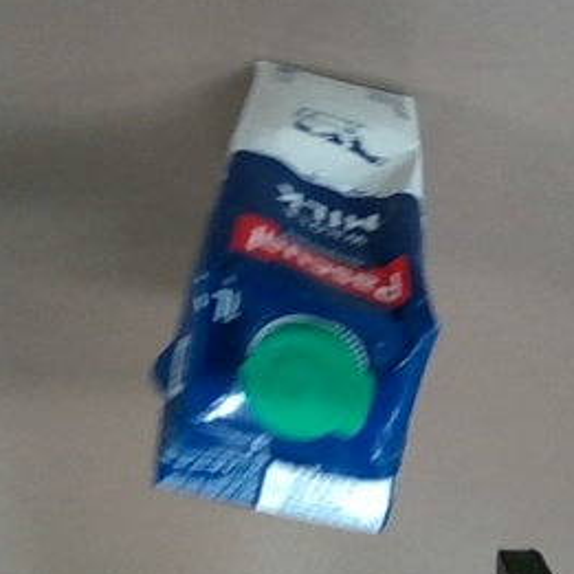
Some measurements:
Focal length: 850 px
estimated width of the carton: 74 mm
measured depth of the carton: 239 mm
